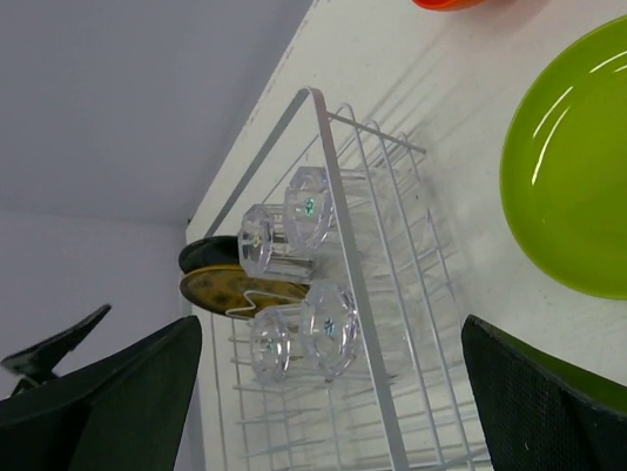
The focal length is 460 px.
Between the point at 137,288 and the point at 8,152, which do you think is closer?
the point at 8,152

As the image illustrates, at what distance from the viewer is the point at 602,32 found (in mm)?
248

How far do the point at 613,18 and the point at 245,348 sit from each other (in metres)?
0.625

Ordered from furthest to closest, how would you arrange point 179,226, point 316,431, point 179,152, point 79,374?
point 179,226
point 179,152
point 316,431
point 79,374

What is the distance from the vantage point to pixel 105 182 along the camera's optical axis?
928mm

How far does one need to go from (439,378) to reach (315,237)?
150 millimetres

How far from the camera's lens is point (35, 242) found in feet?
3.135

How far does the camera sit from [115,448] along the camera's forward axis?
8.8 cm

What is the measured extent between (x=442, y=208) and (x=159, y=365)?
30.2 centimetres

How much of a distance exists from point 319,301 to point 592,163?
7.47 inches

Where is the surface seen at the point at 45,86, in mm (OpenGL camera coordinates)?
(-394, 219, -694)

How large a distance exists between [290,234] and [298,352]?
0.309 ft

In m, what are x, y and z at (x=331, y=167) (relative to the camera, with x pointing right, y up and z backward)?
(0.012, 0.045, -0.308)

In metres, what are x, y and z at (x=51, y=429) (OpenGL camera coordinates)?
(-0.039, -0.029, -0.069)

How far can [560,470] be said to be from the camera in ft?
0.253

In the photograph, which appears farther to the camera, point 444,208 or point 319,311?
point 444,208

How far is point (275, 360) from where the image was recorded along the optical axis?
1.230 ft

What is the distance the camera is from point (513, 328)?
1.000 feet

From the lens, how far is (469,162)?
349 millimetres

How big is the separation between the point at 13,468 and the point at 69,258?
102.2cm

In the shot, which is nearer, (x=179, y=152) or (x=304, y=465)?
(x=304, y=465)

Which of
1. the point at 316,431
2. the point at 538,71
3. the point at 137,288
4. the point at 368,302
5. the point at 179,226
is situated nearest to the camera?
the point at 368,302

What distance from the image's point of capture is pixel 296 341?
0.366m
